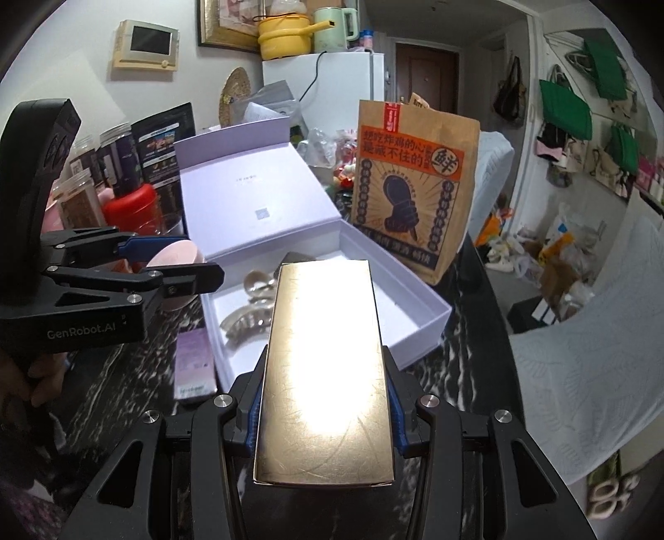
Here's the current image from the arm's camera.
Q: is the gold carton thinner than 8 cm across
A: Yes
